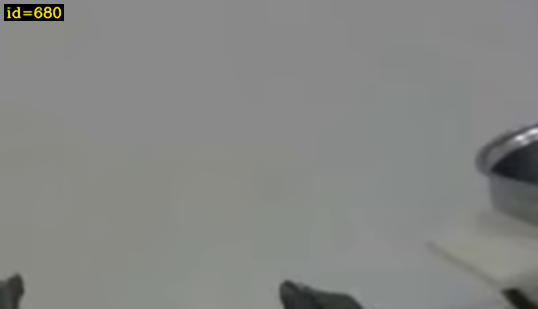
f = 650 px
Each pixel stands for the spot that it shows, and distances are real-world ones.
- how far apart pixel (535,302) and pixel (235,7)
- 0.384 m.
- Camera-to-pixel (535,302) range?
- 0.374 m.
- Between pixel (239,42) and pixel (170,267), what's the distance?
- 0.237 m.
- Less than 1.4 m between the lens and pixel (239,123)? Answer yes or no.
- Yes.
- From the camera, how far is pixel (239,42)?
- 0.645 m.
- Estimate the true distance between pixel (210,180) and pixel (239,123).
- 0.065 m.
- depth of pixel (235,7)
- 0.639 m.
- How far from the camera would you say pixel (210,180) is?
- 0.658 m.
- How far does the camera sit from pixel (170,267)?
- 0.664 m.
